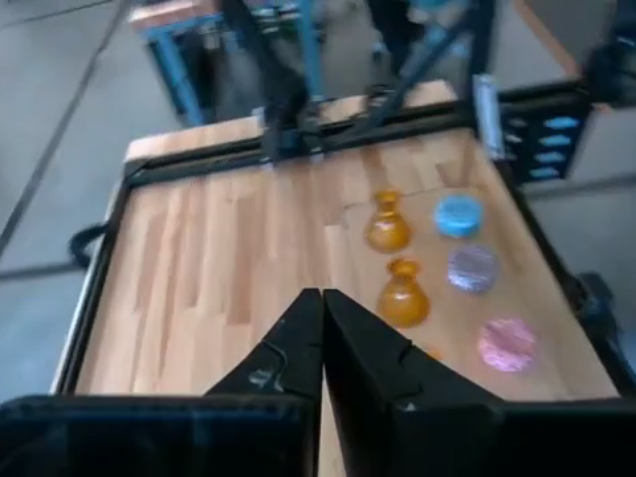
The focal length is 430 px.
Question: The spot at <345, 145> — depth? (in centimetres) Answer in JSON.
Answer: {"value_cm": 90.1}

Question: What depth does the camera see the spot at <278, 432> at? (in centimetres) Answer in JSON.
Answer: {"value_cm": 3.5}

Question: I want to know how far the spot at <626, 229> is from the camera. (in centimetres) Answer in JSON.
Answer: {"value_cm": 169.5}

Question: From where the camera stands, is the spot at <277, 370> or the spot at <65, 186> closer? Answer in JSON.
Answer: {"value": "spot at <277, 370>"}

